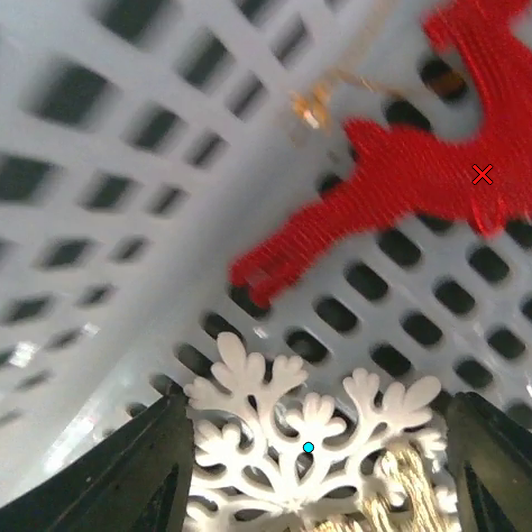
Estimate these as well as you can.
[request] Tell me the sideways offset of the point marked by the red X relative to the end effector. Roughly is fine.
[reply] Just about 1 inch right.
